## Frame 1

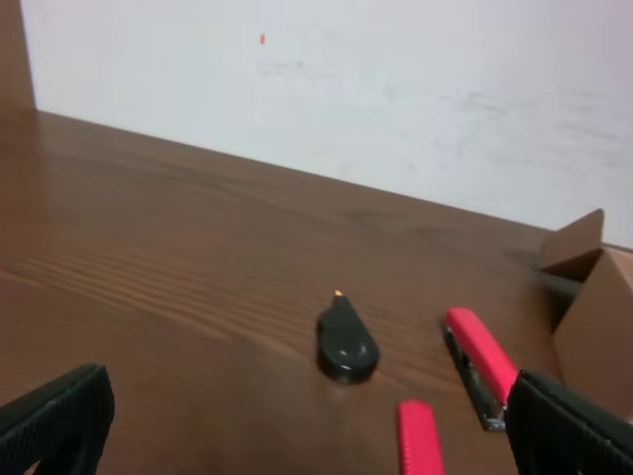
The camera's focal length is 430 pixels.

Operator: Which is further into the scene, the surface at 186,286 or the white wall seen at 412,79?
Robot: Looks like the white wall seen at 412,79.
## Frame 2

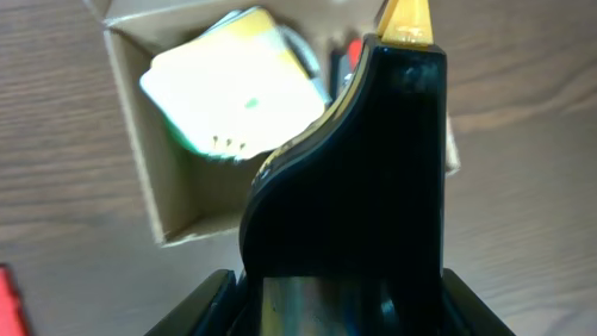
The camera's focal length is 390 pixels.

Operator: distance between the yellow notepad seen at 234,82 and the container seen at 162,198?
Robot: Estimated: 8.6 centimeters.
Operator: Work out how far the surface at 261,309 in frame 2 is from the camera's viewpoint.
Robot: It's about 7.9 centimeters away.
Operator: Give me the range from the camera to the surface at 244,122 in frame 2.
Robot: It's 23.3 centimeters away.
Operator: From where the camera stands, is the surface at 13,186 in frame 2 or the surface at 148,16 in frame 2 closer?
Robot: It's the surface at 148,16 in frame 2.
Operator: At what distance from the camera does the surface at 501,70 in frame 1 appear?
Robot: Around 52.5 centimeters.
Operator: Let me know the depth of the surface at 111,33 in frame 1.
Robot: It's roughly 59.0 centimeters from the lens.
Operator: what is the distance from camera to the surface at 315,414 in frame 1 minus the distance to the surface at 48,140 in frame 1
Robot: About -29.5 centimeters.
